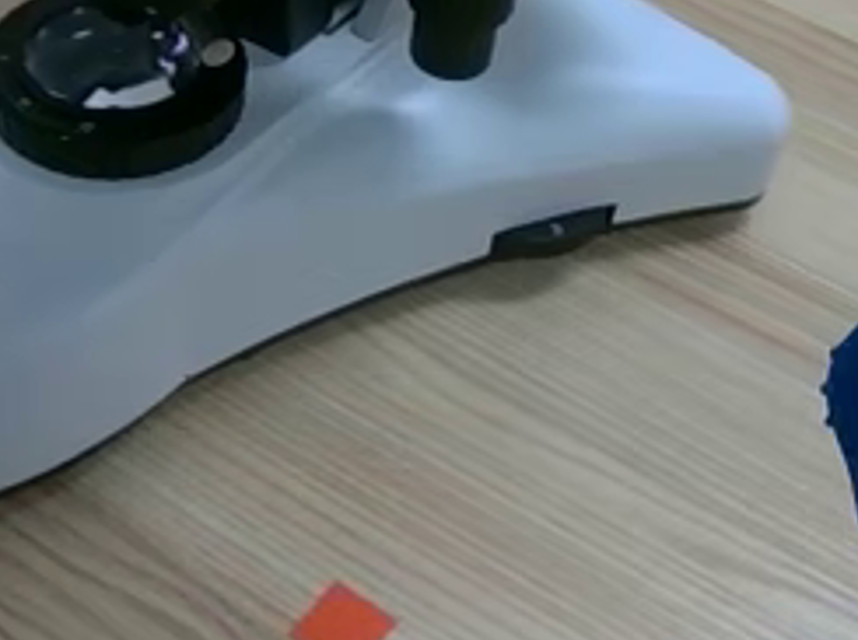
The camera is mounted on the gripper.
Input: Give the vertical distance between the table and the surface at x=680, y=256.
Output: Roughly 0.0 cm
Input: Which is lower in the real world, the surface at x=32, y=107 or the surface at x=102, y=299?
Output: The surface at x=102, y=299
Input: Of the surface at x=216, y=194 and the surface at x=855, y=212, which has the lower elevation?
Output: The surface at x=855, y=212
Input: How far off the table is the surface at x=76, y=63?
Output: Roughly 8.7 cm
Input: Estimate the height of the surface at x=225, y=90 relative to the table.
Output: Roughly 8.4 cm
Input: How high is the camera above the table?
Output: Roughly 31.0 cm
